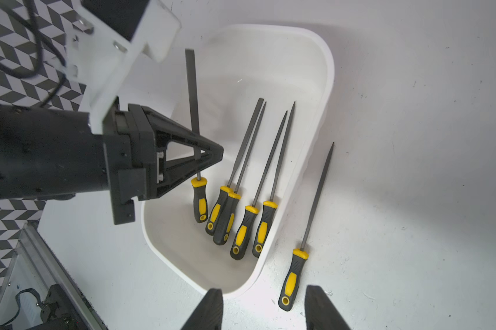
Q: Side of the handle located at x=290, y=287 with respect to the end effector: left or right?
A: The handle located at x=290, y=287? right.
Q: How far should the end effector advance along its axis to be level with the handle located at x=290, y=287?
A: 7.5 centimeters ahead.
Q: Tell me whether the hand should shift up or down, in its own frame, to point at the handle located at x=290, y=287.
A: It's down in the gripper's frame.
